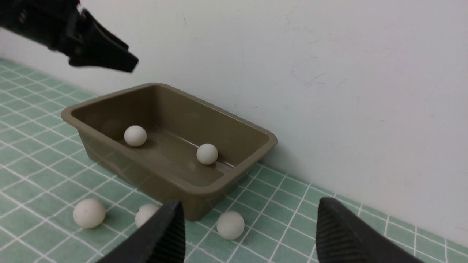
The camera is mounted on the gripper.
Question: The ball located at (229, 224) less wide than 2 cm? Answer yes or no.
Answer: No

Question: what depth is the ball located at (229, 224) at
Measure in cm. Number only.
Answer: 40.5

